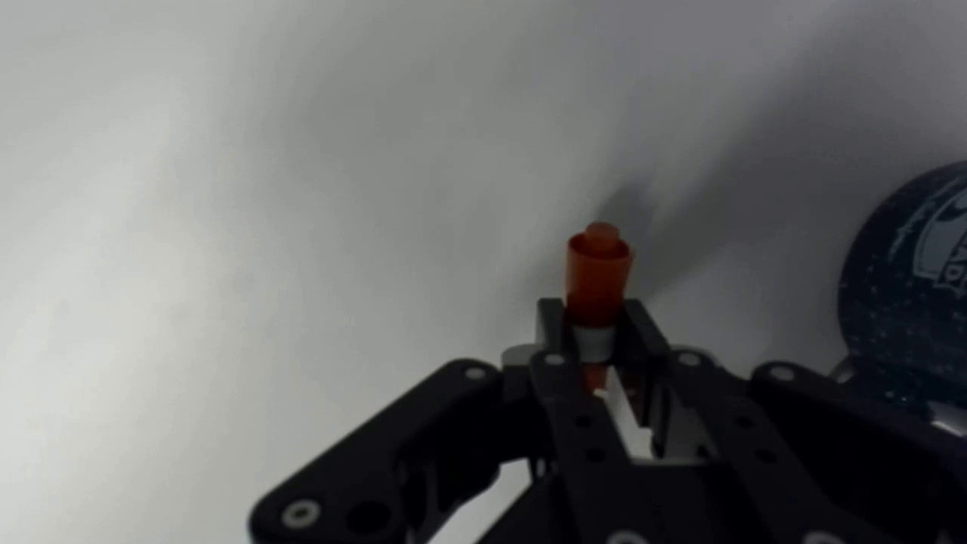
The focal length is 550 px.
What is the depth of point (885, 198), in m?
0.199
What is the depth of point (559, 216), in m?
0.193
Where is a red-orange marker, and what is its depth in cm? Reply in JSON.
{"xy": [599, 251], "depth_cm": 15.7}
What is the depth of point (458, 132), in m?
0.182
